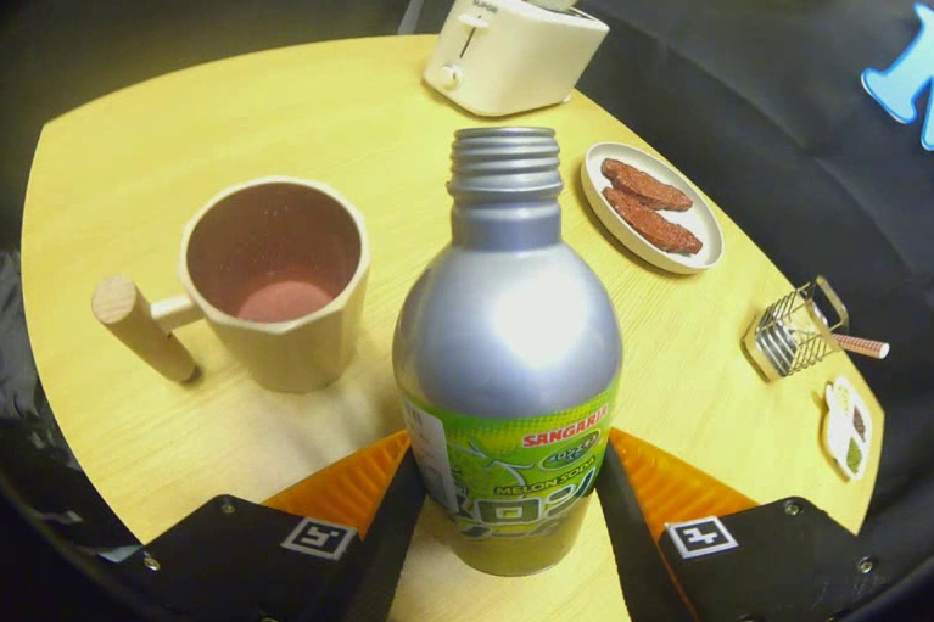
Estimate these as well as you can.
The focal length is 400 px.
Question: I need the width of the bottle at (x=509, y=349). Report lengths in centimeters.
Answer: Approximately 5.4 cm

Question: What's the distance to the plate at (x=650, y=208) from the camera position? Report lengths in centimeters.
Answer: Approximately 40.0 cm

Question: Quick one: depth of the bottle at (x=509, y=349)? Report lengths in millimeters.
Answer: Approximately 82 mm

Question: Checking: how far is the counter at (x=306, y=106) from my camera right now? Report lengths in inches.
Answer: Approximately 14.2 in

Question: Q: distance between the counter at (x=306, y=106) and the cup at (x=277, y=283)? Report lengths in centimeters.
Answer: Approximately 29.3 cm

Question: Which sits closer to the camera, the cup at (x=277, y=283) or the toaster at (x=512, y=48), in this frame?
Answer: The cup

